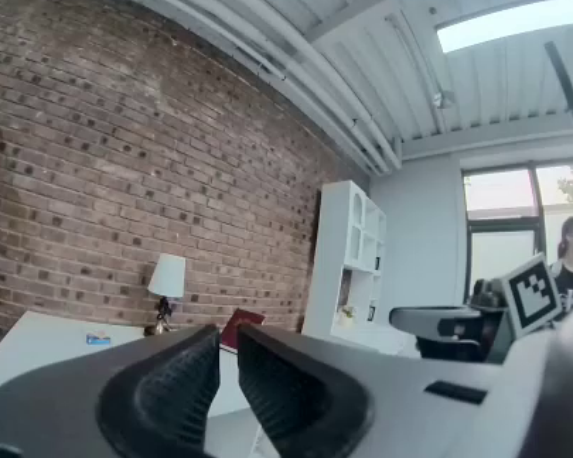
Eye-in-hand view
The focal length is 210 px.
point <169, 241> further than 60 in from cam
Nope
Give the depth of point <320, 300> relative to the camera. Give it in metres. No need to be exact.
1.62 m, roughly.
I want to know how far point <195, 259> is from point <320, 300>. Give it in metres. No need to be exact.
Approximately 1.00 m.
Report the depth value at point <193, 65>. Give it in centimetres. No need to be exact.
Somewhere near 100 cm.
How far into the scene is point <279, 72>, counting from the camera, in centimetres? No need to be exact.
Estimated at 136 cm.
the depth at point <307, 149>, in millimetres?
The depth is 1829 mm.
